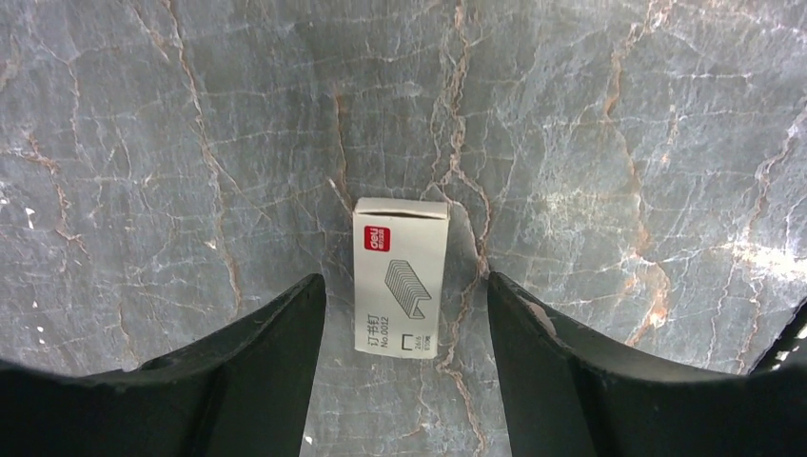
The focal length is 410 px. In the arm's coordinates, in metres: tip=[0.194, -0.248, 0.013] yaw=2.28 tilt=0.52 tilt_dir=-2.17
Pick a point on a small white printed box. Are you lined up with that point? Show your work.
Small white printed box: at (400, 276)
Where the gripper would land: (404, 281)
Error right in the image ≈ 0.001 m
Error up in the image ≈ 0.009 m
Image right, in the arm's axes = (cos(yaw), sin(yaw)) = (cos(2.28), sin(2.28)) = (-0.651, 0.759)
Image up, in the arm's axes = (-sin(yaw), cos(yaw)) = (-0.759, -0.651)
Move = error right · image right + error up · image up = 0.001 · (-0.651, 0.759) + 0.009 · (-0.759, -0.651) = (-0.007, -0.005) m
Goal = tip + move = (0.194, -0.248) + (-0.007, -0.005) = (0.187, -0.253) m
Distance to move = √((-0.007)² + (-0.005)²) = 0.009 m
Lined up (within 0.02 m)? 0.009 < 0.02, so yes
